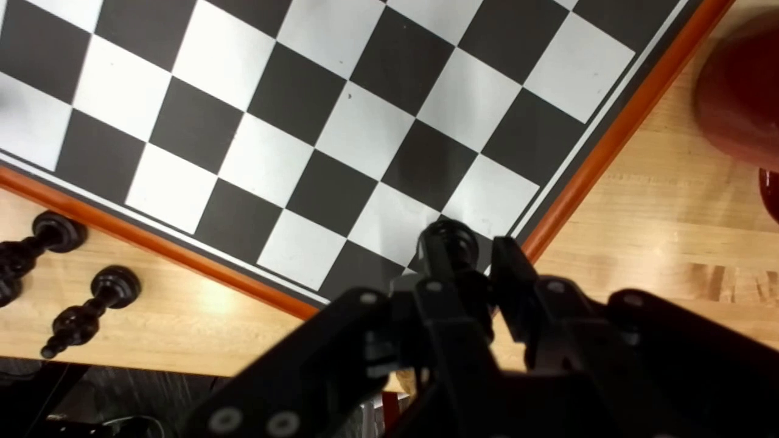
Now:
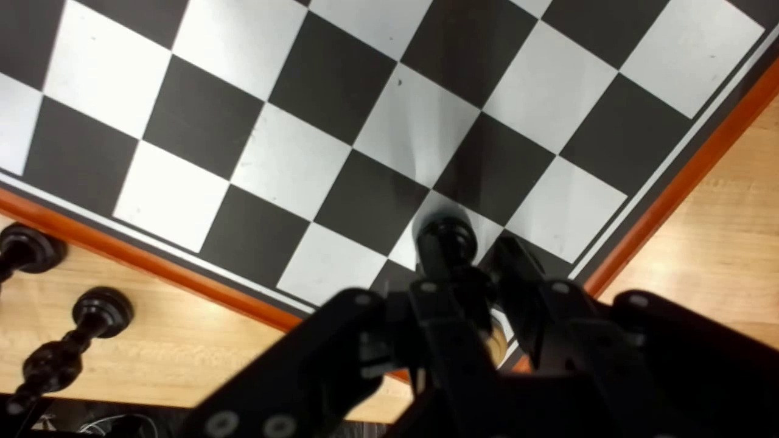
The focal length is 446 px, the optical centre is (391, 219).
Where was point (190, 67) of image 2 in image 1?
[186, 85]
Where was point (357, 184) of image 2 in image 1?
[321, 177]
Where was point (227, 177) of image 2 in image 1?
[216, 172]
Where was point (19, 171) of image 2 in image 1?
[52, 168]
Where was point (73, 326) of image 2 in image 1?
[91, 297]
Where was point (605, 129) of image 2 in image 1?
[516, 132]
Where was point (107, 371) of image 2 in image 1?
[118, 339]
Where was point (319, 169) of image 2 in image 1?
[288, 165]
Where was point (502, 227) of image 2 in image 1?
[439, 213]
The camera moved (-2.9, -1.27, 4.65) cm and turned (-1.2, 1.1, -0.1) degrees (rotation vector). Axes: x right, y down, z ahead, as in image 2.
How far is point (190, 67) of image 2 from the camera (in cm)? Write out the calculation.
In image 1: (186, 85)
Lens distortion: small
With the camera's turn undone = (186, 85) rotated by (1.2, -1.1, 0.1) degrees = (174, 73)
Shift in x = 174 - 190 = -16 px
Pixels from centre = 174 - 391 = -217 px
Depth = (focal length × move right - pixels from centre × move ahead) / shift = (446 × (-2.9) - (-217) × 4.65) / (-16) = (-1293.4 - (-1009.05)) / (-16) = -284.35 / (-16) = 17.8 cm
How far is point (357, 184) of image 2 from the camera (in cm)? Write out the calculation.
In image 1: (321, 177)
Lens distortion: small
With the camera's turn undone = (321, 177) rotated by (1.2, -1.1, 0.1) degrees = (312, 167)
Shift in x = 312 - 357 = -45 px
Pixels from centre = 312 - 391 = -79 px
Depth = (focal length × move right - pixels from centre × move ahead) / shift = (446 × (-2.9) - (-79) × 4.65) / (-45) = (-1293.4 - (-367.35)) / (-45) = -926.05 / (-45) = 20.6 cm
